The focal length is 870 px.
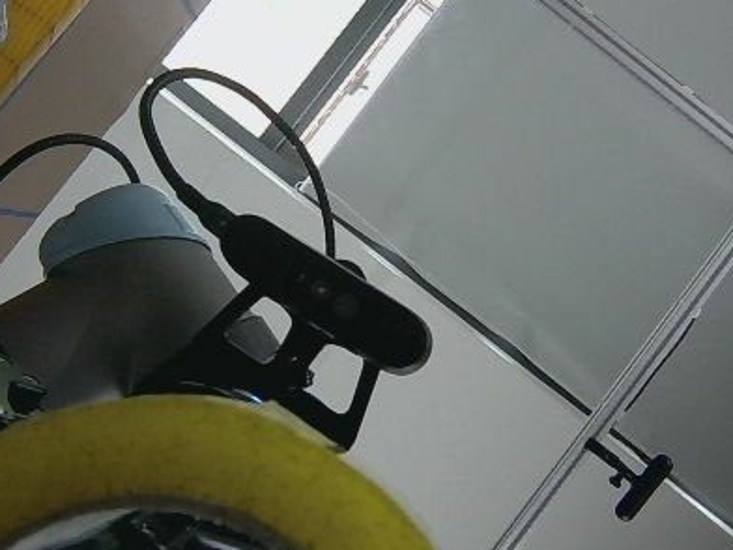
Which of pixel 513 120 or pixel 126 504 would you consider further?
pixel 513 120

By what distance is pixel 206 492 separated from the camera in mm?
135

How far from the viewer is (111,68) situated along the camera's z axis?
1.192 metres

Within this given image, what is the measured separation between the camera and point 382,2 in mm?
2833

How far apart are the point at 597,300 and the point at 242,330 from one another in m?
2.519

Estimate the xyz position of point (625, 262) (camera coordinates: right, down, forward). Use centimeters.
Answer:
(82.5, -3.9, 276.6)

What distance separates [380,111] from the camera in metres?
2.712

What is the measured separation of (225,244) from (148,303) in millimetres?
81

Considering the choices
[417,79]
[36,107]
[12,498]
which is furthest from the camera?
[417,79]

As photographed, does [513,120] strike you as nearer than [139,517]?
No

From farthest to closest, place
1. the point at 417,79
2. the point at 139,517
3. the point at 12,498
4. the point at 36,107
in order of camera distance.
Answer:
the point at 417,79 → the point at 36,107 → the point at 139,517 → the point at 12,498

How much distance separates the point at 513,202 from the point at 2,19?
2165 millimetres

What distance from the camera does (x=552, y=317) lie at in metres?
2.762

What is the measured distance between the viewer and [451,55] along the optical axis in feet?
8.905

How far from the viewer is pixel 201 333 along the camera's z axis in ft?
1.116

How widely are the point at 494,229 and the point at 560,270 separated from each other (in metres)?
0.247

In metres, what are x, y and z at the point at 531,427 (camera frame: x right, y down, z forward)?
(0.521, 0.479, 2.757)

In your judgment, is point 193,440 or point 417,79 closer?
point 193,440

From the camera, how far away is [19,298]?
399 millimetres

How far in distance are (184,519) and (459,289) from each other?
2.549m

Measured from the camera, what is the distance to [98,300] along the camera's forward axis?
0.385 metres

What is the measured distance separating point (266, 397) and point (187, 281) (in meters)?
0.080

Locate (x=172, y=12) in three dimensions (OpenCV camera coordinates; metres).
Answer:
(-0.282, -0.383, 1.251)
